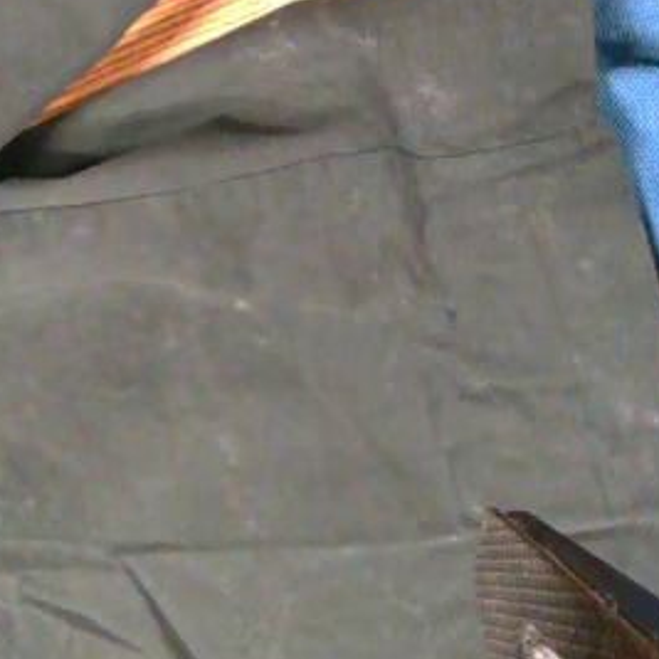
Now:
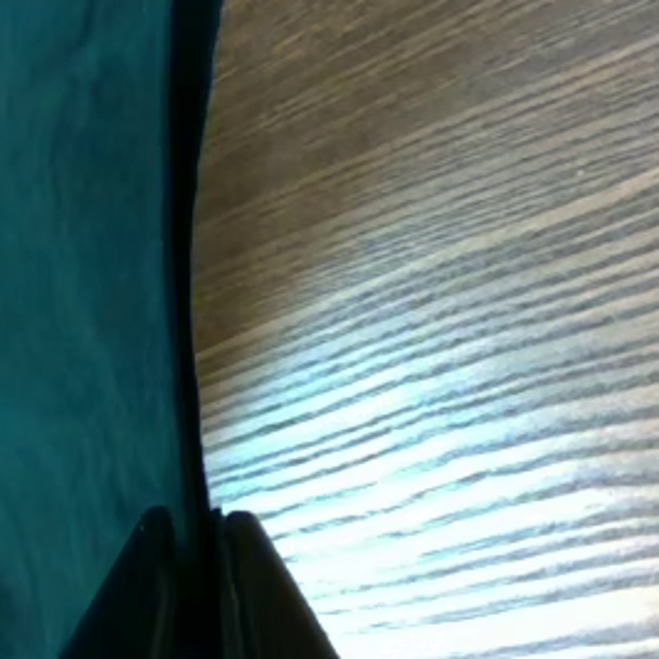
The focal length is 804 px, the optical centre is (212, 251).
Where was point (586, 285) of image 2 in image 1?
hidden
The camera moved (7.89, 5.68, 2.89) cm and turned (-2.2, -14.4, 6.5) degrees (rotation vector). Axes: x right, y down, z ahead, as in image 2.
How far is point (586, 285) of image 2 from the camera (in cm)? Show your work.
Match in image 1: hidden, so can't triangulate
Depth by eye: about 18.5 cm
